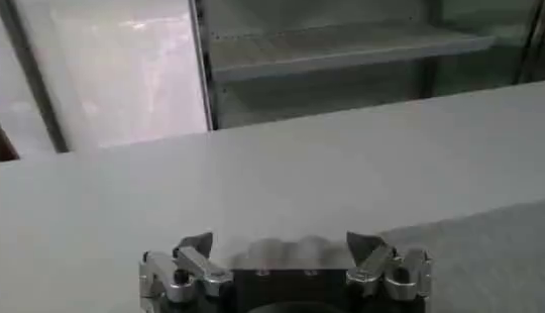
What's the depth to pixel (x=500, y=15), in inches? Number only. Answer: 42.0
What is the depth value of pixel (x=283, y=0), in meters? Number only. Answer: 1.224
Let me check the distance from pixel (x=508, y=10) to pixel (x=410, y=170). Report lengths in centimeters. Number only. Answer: 103.4
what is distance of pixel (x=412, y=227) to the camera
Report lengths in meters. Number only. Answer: 0.254
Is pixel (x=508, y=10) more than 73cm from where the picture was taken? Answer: Yes
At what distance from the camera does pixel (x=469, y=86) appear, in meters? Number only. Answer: 1.245
